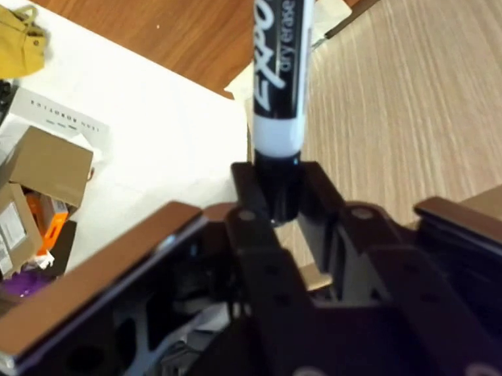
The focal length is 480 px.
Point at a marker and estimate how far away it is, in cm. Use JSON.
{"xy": [281, 47], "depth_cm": 13.4}
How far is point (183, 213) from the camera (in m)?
0.118
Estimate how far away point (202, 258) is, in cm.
11.1
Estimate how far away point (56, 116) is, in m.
1.504
